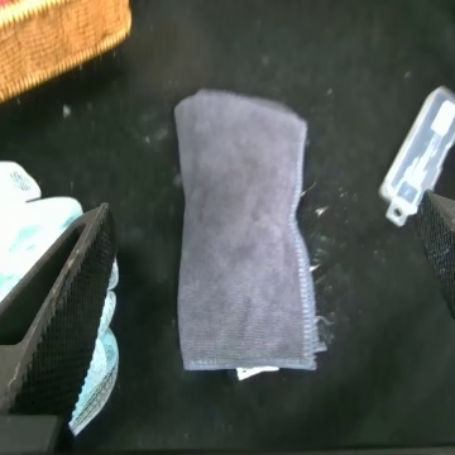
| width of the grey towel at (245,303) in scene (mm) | 76 |
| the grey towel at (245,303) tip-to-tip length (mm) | 172 |
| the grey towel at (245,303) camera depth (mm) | 252 |
